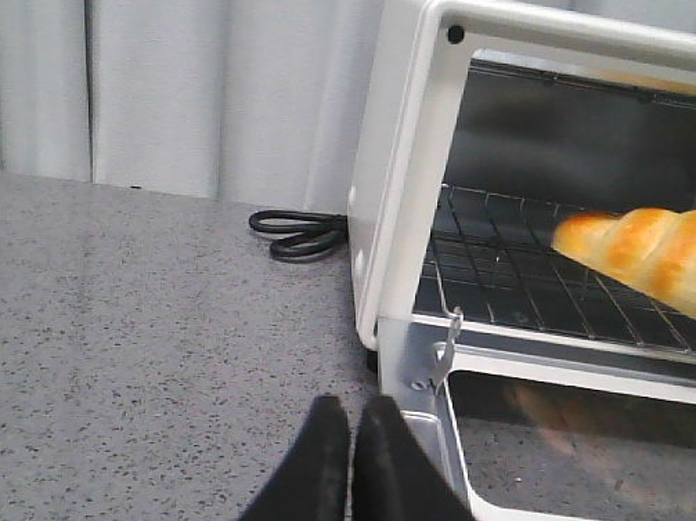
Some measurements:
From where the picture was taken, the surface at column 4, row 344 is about 368 millimeters away.
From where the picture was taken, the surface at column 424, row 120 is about 317 millimeters away.
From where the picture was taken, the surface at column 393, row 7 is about 431 millimeters away.
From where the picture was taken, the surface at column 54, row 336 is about 382 millimeters away.
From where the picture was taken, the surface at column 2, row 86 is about 567 millimeters away.
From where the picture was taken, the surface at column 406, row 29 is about 343 millimeters away.
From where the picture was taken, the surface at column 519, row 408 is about 381 millimeters away.
